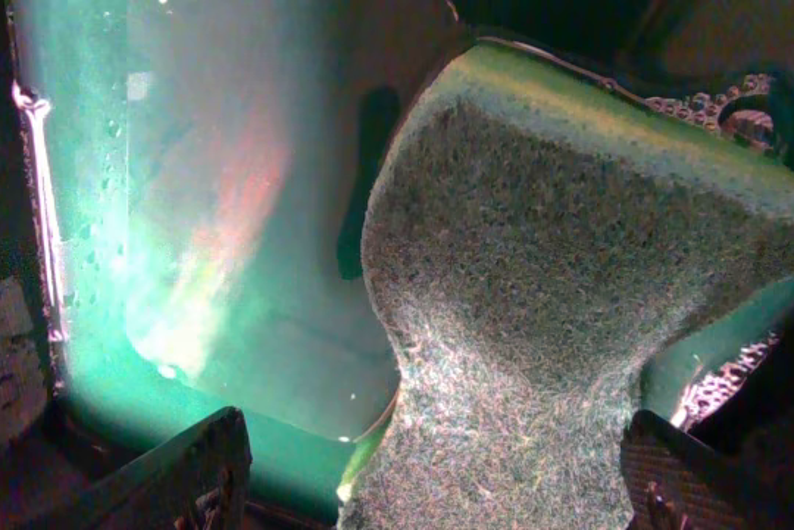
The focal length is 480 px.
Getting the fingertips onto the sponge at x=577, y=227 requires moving two centimetres to the right, five centimetres up and one centimetre back.
